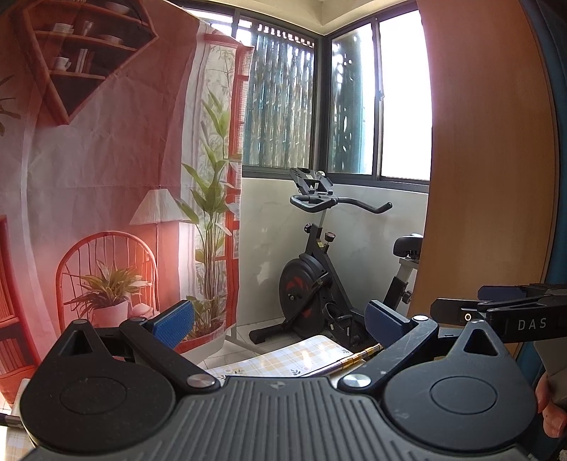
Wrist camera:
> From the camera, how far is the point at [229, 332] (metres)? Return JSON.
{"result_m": 1.46}
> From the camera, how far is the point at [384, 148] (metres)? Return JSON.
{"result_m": 1.46}
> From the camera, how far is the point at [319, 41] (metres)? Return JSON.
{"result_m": 1.69}
